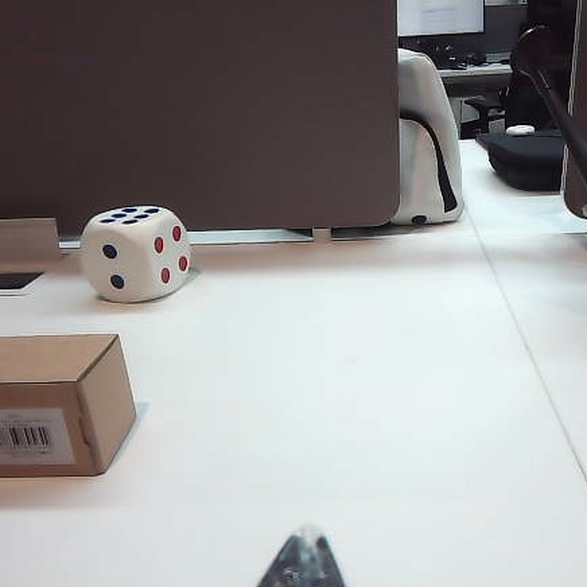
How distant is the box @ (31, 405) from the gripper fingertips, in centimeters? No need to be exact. 33 centimeters
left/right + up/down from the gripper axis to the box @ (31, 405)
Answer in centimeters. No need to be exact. left 19 centimeters and down 16 centimeters
